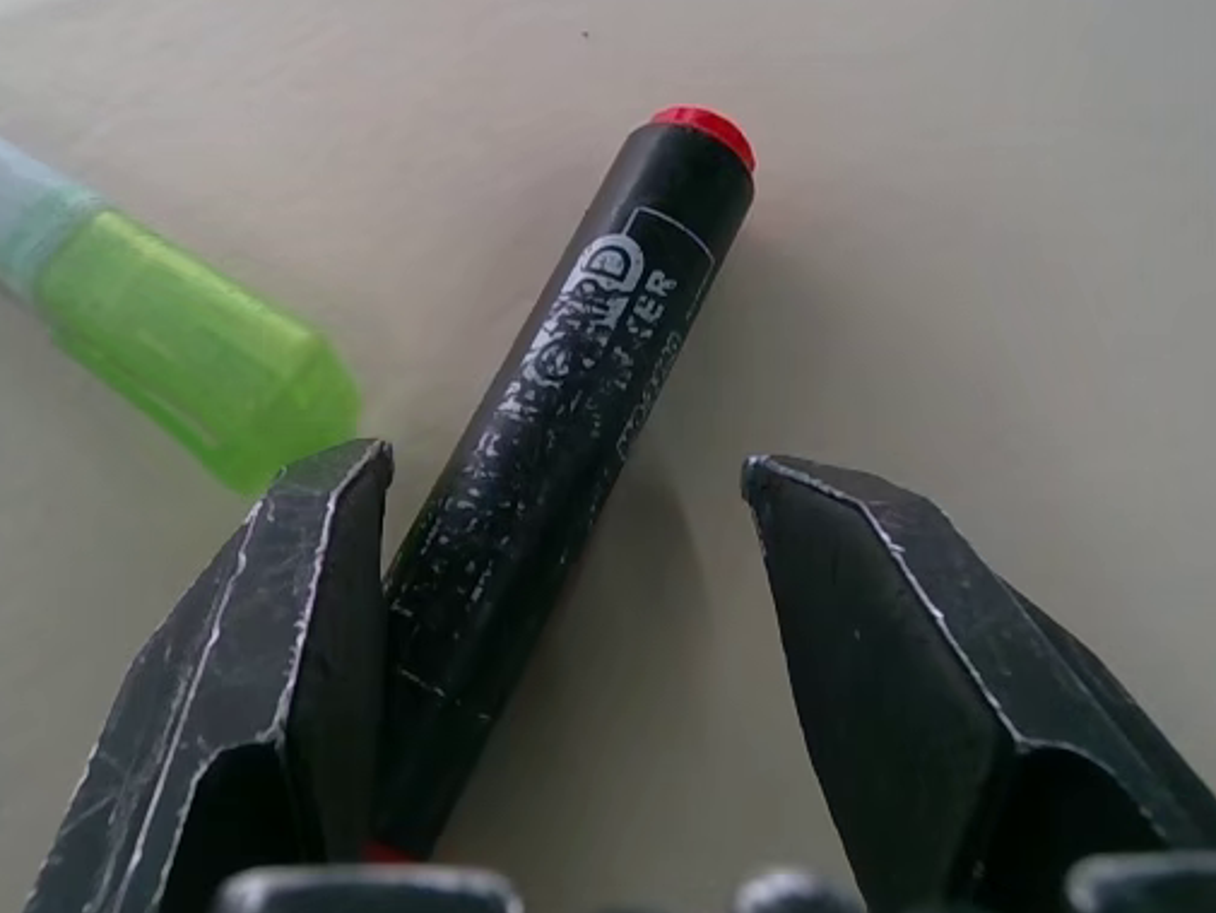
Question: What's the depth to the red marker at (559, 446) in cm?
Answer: around 10.1 centimeters

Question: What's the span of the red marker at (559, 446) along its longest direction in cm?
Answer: around 8.3 centimeters

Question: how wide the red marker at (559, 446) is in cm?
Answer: around 1.7 centimeters

